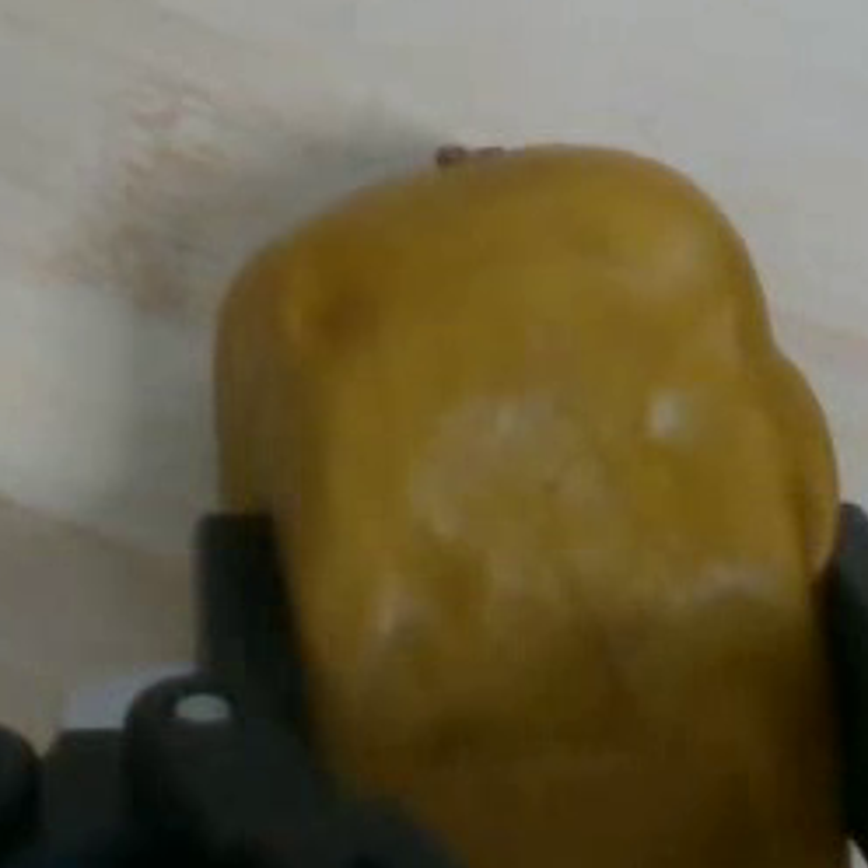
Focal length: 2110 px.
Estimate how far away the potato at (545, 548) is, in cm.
17.7
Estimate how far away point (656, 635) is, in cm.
16.9
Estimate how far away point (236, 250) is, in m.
0.23
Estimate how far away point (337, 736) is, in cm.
16.6
